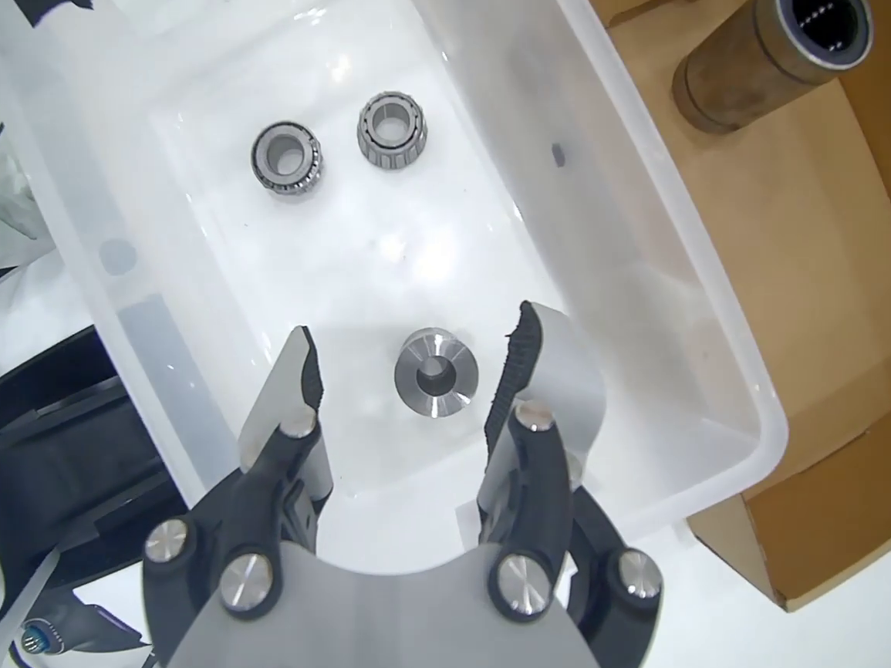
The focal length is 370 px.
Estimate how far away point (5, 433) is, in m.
0.46
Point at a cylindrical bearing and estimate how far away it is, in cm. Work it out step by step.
Position in the image: (392, 131)
Endpoints: (392, 92), (392, 169)
Size in pixels = 169 − 92 = 77 px
Physical size ≈ 3.9 cm
Depth = focal length × physical size ÷ size in pixels = 370 × 3.9 ÷ 77 = 18.7 cm
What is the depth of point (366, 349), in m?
0.21
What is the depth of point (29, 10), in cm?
13.3
